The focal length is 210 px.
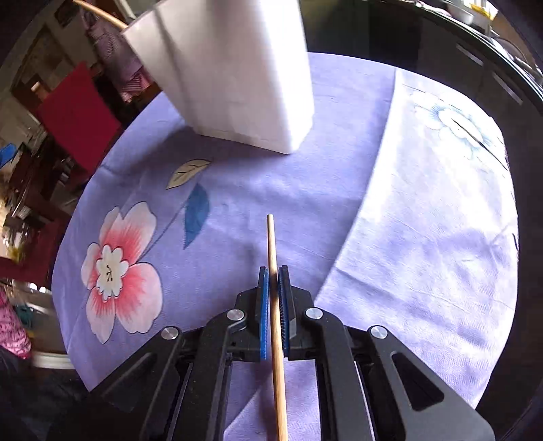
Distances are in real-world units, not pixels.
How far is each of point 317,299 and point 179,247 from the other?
126 millimetres

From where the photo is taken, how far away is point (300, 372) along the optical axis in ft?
0.38

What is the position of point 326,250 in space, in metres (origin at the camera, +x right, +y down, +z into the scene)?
(0.040, 0.019, 0.145)

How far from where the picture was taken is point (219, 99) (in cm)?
15.0

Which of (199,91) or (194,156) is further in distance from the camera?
(194,156)

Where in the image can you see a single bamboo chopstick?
(272, 257)

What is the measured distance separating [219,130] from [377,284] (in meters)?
0.20

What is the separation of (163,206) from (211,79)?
0.13 metres

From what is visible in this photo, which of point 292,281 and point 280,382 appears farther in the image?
point 292,281

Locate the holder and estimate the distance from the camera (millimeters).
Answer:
(233, 74), 118 millimeters

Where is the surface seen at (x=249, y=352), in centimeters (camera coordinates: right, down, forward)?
(-0.7, 4.6, 6.5)

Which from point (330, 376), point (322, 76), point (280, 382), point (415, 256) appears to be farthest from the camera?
point (322, 76)

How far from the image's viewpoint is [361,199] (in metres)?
0.15

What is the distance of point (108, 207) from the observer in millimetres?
230

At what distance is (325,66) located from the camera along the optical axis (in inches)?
9.45

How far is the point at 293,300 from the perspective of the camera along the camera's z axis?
0.09 meters

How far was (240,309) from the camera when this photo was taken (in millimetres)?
82

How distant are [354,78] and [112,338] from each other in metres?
0.44

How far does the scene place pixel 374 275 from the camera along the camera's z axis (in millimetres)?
129
